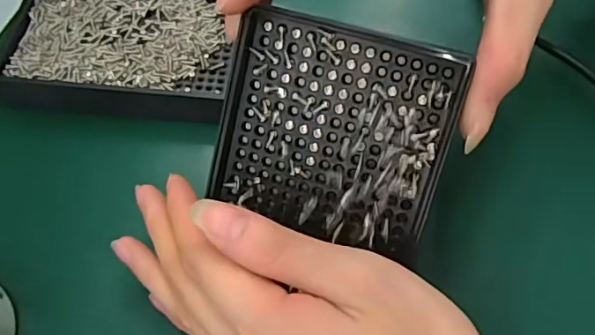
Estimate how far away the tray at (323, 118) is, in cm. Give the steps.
Endpoints: (224, 94), (446, 155)
Real size ≈ 9.3 cm
Size in pixels = √((446 − 224)² + (155 − 94)²) = 230 px
Focal length ≈ 530 px
Distance = focal length × real size / size in pixels = 530 × 9.3 / 230 = 21.4 cm
